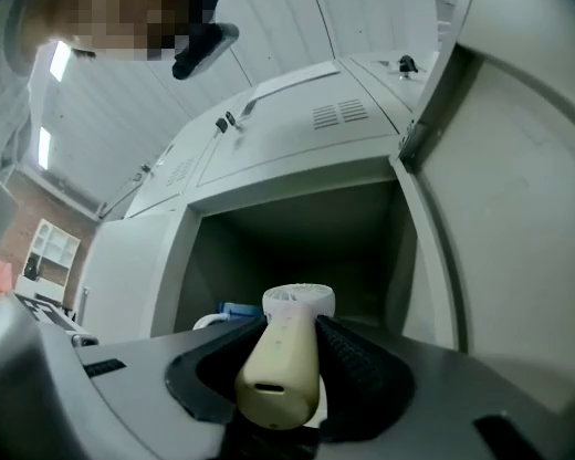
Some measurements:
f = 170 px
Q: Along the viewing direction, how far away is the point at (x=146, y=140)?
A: Looks like 157.6cm.
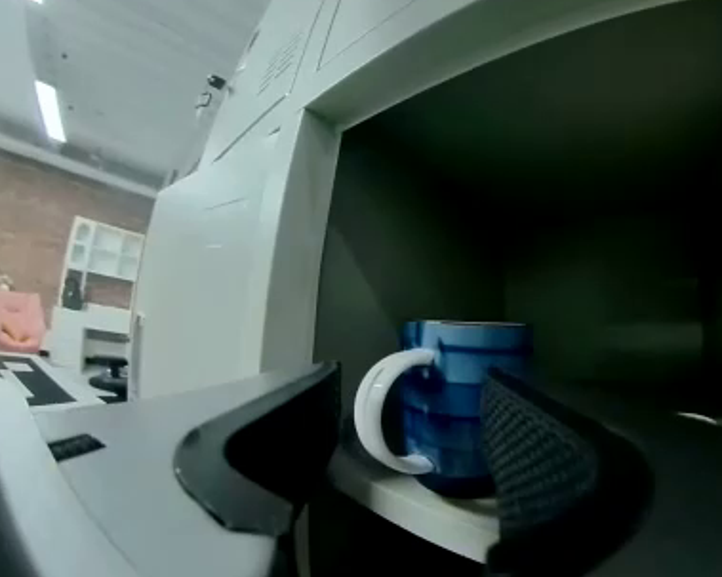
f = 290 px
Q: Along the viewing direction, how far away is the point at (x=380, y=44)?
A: Looks like 10.3cm.
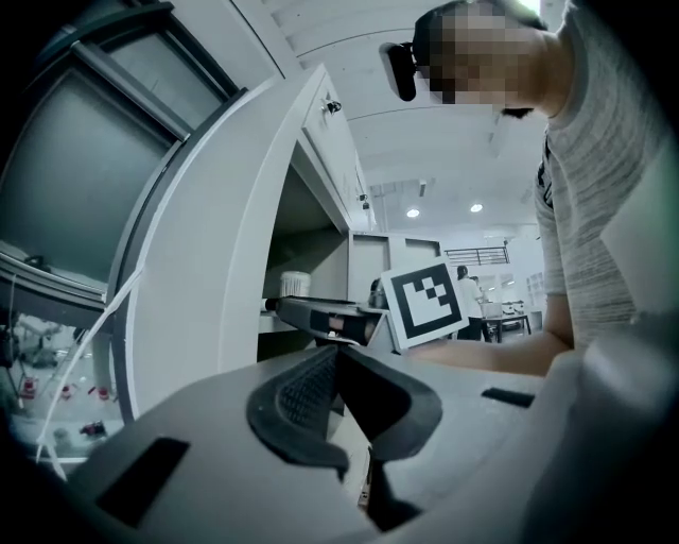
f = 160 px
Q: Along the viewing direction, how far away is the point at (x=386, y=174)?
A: Looks like 159.6cm.
